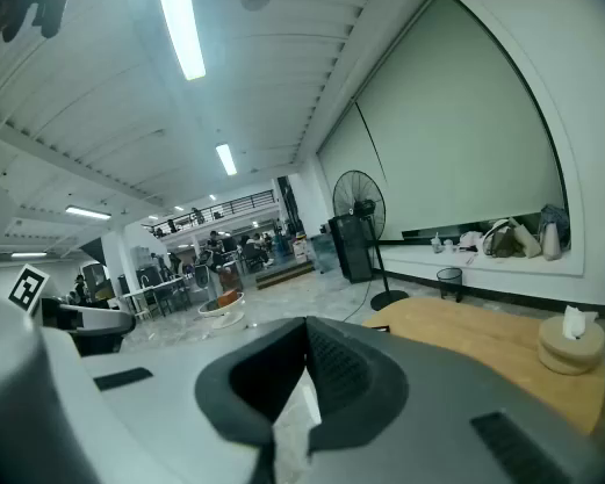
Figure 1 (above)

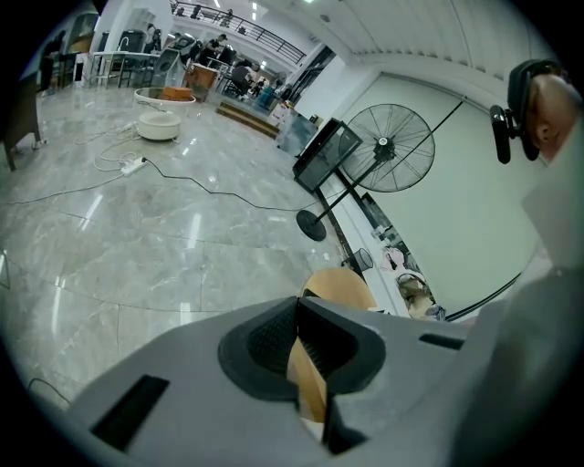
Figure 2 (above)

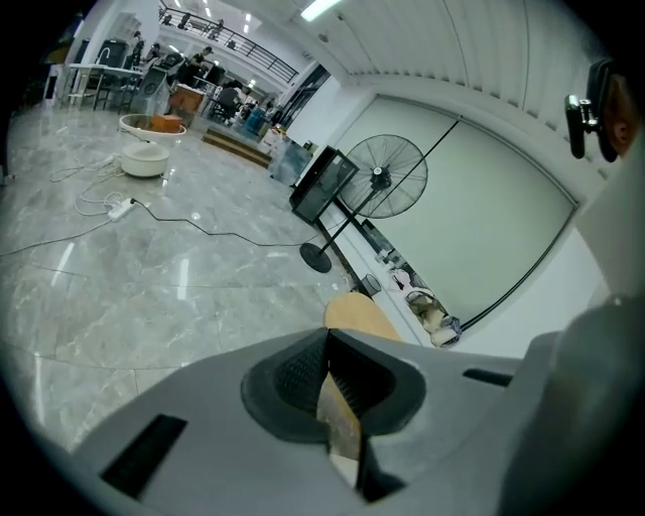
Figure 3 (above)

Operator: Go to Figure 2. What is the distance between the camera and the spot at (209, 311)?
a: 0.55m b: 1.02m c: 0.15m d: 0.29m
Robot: a
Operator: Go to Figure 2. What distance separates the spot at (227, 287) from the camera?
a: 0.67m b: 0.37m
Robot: a
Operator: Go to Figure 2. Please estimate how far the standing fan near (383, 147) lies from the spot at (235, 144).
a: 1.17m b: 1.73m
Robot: b
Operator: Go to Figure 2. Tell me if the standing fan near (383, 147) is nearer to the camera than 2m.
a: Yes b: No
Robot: a
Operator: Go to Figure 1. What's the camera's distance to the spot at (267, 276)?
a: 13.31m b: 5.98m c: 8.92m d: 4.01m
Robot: d
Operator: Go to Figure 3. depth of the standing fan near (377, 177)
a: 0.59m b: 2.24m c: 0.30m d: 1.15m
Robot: d
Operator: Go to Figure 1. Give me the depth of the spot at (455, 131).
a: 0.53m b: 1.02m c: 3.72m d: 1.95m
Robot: b
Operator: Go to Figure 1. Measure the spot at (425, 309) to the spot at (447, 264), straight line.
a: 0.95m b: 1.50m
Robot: a
